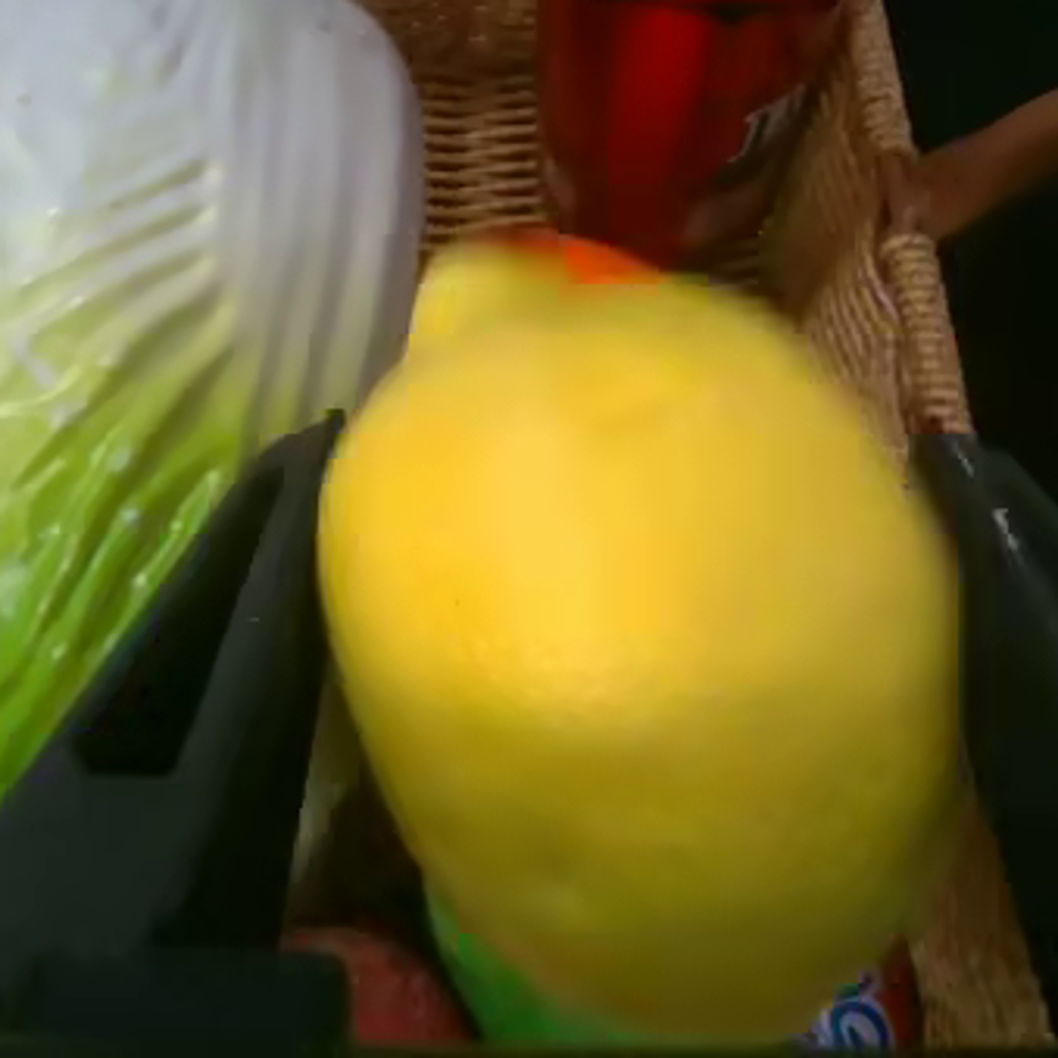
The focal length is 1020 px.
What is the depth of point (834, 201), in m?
0.218
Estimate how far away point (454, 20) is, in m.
0.267
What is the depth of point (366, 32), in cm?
16.0
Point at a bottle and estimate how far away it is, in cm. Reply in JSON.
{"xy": [688, 17], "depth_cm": 17.3}
